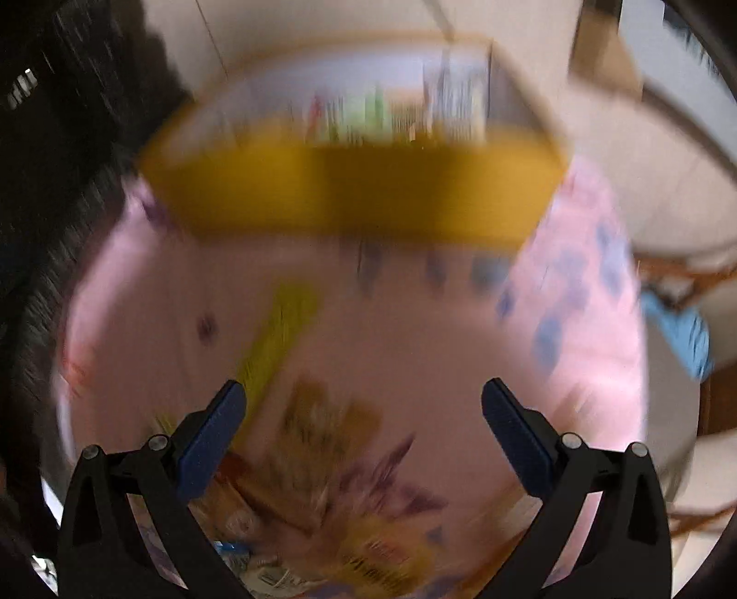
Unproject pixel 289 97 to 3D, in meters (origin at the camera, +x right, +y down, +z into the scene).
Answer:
(-0.101, -0.273, 0.298)

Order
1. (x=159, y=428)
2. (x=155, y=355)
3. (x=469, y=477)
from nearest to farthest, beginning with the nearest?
(x=469, y=477) < (x=159, y=428) < (x=155, y=355)

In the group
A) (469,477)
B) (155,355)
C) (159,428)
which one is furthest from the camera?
(155,355)

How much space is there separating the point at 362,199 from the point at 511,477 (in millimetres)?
215

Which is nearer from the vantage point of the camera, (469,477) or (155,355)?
(469,477)

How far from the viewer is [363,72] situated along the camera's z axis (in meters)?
0.256

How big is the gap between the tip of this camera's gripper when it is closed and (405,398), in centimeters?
6.7

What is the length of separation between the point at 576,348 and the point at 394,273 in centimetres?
16.2

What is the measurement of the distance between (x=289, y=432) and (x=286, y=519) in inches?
2.73

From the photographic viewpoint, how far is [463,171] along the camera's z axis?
135mm

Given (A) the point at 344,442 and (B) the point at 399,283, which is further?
(B) the point at 399,283

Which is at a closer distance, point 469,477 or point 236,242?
point 469,477

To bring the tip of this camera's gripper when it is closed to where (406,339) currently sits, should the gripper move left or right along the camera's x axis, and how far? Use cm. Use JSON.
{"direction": "right", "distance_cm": 2.8}

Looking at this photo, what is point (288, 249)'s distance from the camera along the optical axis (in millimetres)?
241

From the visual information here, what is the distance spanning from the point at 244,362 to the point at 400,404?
11.8cm

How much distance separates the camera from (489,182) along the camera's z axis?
138 millimetres

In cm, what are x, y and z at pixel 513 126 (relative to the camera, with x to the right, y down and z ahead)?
(12.6, -14.8, 18.2)

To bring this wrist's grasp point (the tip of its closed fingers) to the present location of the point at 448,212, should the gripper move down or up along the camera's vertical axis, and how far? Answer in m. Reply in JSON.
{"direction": "up", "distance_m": 0.094}

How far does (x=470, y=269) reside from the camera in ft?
0.704

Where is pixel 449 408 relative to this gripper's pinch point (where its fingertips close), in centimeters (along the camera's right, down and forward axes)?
(5.6, 3.7, 4.8)

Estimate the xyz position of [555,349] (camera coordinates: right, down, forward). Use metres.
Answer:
(0.146, 0.037, 0.181)

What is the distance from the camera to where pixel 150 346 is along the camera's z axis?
220mm

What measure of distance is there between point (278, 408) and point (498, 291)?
7.39 inches

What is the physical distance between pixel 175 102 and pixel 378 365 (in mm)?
412

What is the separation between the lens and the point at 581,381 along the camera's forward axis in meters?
0.167

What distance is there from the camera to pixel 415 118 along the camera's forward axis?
0.840ft

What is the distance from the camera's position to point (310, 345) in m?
0.205
